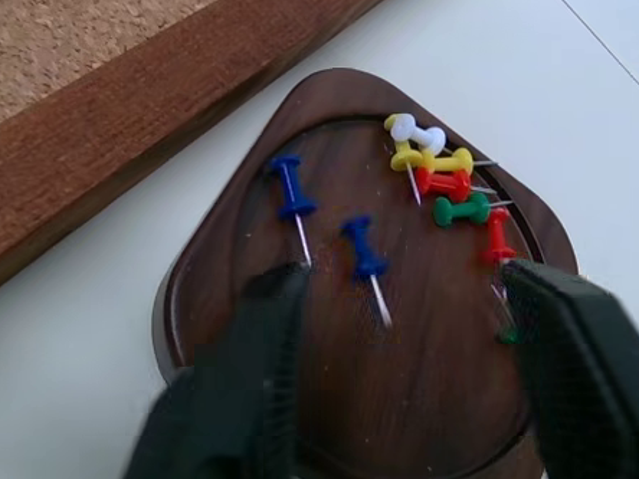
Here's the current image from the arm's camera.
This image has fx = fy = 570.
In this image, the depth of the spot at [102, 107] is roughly 11 centimeters.
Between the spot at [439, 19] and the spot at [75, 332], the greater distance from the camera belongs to the spot at [439, 19].
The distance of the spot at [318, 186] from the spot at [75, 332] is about 6 centimeters.
